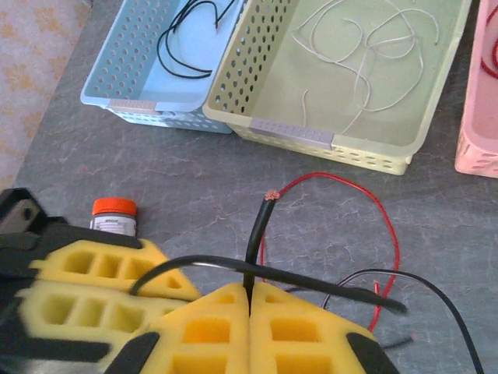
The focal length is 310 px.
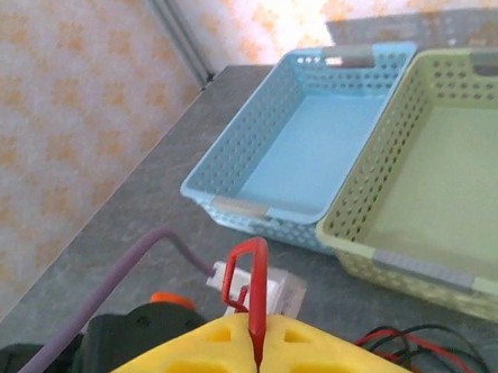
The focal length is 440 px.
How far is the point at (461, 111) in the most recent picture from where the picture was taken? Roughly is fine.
54 cm
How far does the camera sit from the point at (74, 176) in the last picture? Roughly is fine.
79 cm
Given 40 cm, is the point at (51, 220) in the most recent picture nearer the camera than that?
nope
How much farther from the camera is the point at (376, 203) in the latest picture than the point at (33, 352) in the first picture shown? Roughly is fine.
40 cm
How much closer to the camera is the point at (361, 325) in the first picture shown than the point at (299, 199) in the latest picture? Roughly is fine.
29 cm
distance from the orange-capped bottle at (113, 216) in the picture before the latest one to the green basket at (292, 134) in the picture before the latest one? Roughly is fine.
24 cm
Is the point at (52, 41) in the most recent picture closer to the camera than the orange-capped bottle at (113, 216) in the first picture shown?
nope
